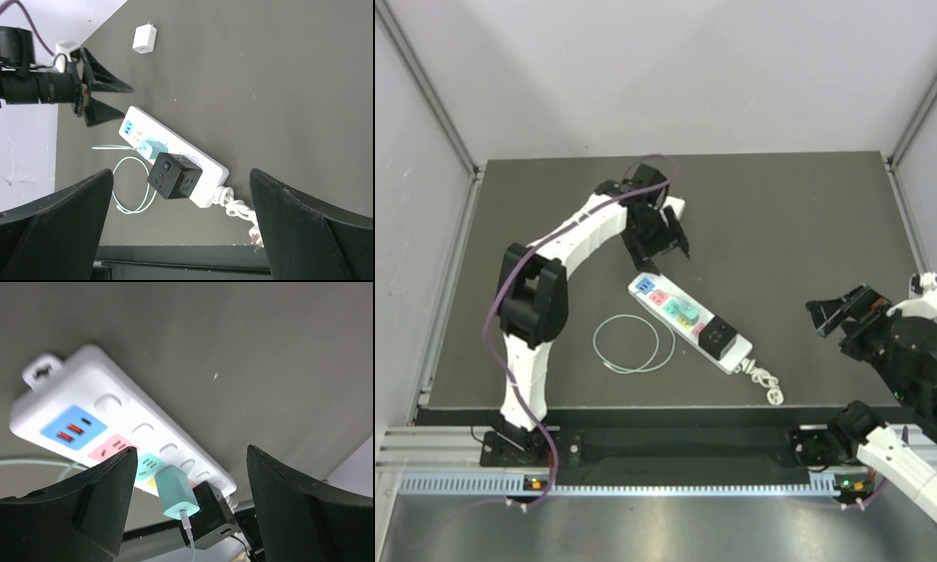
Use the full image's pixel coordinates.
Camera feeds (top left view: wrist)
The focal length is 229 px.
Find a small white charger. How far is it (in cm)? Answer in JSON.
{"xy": [144, 38], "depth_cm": 56.9}
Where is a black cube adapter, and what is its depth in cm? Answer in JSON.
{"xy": [173, 175], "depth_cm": 36.3}
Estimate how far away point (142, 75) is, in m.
0.597
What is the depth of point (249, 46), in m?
0.416
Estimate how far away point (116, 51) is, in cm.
69.4
